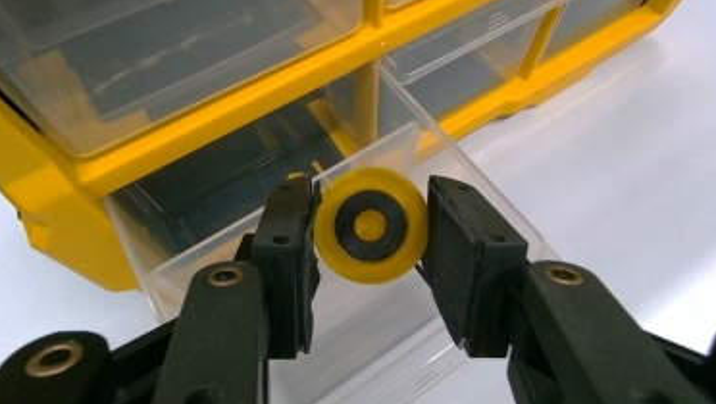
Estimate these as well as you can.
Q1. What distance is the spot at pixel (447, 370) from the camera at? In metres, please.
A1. Around 0.125 metres.

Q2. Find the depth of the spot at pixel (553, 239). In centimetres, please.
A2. The depth is 24.8 centimetres.

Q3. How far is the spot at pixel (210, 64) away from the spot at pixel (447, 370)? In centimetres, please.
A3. Looks like 12.2 centimetres.

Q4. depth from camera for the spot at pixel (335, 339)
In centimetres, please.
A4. Roughly 22.0 centimetres.

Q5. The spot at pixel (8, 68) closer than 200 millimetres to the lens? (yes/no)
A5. Yes.

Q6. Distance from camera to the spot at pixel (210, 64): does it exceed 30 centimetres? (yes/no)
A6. No.

